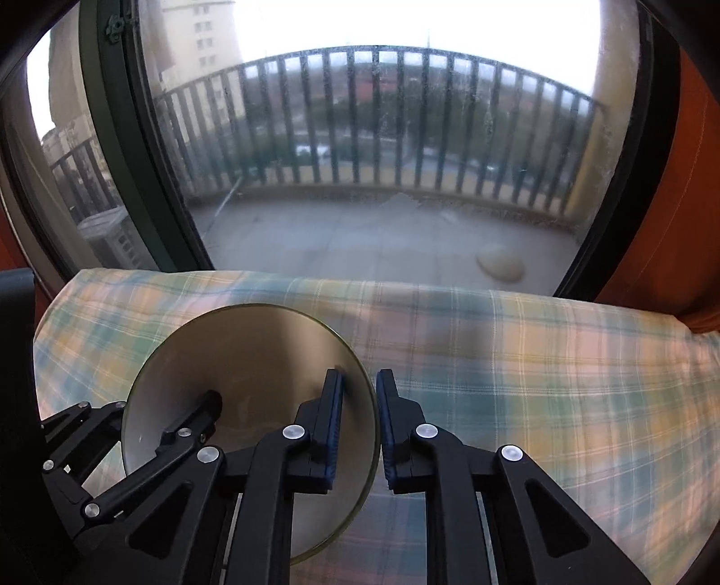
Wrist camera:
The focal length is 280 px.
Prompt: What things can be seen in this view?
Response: In view are a black gripper, a round plate, a plaid cloth, a window, a balcony with a railing, a building outside and an orange curtain.

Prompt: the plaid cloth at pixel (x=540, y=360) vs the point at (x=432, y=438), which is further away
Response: plaid cloth at pixel (x=540, y=360)

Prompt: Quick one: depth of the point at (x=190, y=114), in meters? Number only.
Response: 0.276

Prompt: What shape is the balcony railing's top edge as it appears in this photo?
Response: It appears as a curved arch.

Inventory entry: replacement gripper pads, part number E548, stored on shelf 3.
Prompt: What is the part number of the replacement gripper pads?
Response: E548

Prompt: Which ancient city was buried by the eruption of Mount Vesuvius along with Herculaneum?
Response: Pompeii

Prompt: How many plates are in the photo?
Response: There is one plate.

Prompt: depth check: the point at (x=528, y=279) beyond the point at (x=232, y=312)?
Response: yes

